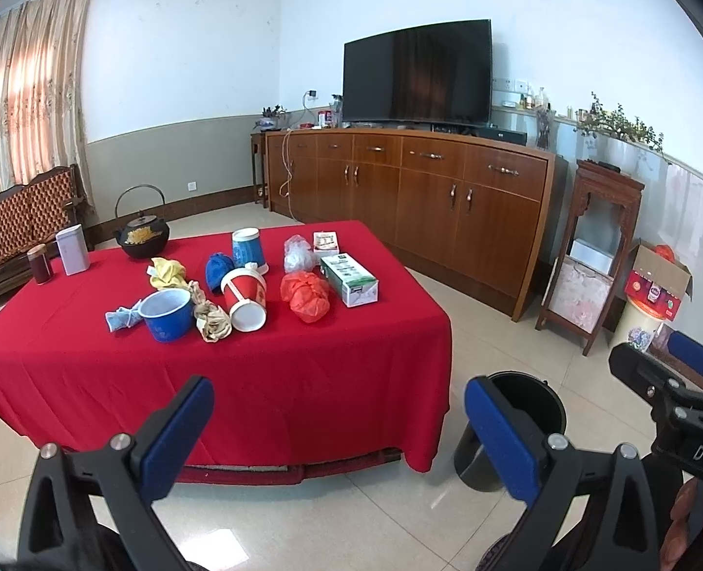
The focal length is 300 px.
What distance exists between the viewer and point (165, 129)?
211.0cm

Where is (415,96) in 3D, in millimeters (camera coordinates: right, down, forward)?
(401, -1150, 1526)

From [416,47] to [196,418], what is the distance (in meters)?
2.03

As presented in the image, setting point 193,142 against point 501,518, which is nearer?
point 501,518

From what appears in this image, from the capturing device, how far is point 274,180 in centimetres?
246.5

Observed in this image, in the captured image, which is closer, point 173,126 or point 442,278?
point 442,278

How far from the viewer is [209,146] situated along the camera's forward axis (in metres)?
2.48

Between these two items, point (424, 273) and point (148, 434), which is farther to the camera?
point (424, 273)

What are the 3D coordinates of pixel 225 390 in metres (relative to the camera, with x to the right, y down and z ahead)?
(-0.191, 0.159, 0.405)

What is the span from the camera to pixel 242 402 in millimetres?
424

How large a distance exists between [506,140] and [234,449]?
1.48 m

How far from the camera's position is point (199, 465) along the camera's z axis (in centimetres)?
50.0

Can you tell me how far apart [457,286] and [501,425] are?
1466 millimetres

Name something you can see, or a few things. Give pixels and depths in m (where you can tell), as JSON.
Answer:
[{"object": "beige wad", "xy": [211, 319], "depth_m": 0.389}, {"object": "jar", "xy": [41, 264]}, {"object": "green-and-white box", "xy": [349, 280], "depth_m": 0.469}, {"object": "tin", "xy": [73, 249]}, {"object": "kettle", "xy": [143, 236], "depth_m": 0.609}, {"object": "orange bag", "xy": [307, 295], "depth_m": 0.427}]

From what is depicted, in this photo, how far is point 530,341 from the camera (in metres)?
1.11

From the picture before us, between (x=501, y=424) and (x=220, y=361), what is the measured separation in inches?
15.23

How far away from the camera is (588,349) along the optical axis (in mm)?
986

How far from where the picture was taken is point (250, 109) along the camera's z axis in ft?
8.48
